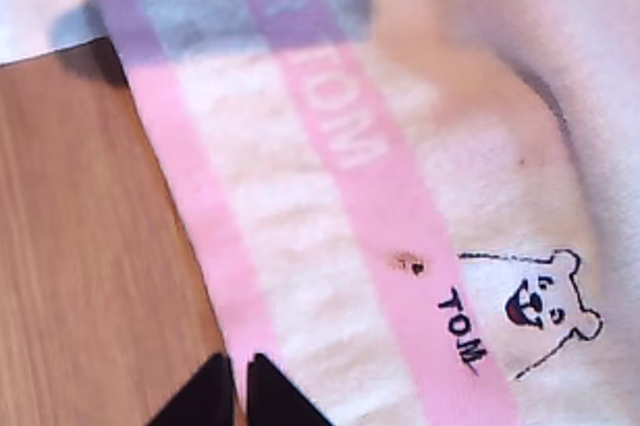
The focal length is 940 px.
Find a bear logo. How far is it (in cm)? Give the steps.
Pixel: (530, 310)
Edge pixels: (515, 256), (552, 358)
Apparent size = √((552 − 515)² + (358 − 256)²) = 109 px
Actual size ≈ 2.8 cm
Depth = focal length × actual size ÷ apparent size = 940 × 2.8 ÷ 109 = 24.1 cm
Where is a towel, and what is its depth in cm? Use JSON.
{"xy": [497, 57], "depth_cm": 26.7}
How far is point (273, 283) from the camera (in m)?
0.245
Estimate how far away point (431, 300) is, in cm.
24.4
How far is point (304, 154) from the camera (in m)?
0.263
